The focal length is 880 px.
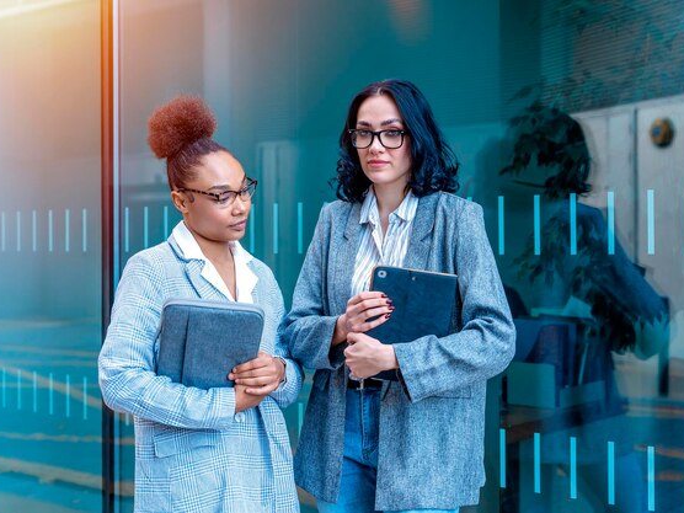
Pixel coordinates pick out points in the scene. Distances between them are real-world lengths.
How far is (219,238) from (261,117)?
1.48 m

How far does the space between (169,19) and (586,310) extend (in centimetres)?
229

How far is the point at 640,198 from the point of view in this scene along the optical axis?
2686mm

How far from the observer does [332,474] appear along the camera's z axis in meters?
2.18

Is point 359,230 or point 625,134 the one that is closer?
point 359,230

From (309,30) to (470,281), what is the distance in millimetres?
1711

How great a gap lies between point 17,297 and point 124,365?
8.68 feet

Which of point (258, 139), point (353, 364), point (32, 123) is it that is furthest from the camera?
point (32, 123)

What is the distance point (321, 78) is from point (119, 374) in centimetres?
175

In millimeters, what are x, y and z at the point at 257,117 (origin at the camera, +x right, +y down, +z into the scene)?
(-350, -577, 3630)

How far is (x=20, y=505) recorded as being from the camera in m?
4.46

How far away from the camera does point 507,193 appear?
2.92 meters

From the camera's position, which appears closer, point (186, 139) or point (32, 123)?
point (186, 139)

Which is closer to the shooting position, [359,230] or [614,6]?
[359,230]

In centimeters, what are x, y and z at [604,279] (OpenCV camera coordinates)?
(82, 7, 277)

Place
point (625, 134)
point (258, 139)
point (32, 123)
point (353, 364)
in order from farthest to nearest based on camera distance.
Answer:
point (32, 123) → point (258, 139) → point (625, 134) → point (353, 364)

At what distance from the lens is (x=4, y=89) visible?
14.4 ft

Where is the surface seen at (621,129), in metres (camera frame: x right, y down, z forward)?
(0.87, -0.39, 2.74)

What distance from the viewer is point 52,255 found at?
4275 mm

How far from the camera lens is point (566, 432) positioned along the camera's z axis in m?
2.85

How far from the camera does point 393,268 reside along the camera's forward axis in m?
1.96

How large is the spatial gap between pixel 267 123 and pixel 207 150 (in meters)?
1.39

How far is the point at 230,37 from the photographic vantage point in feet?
12.2
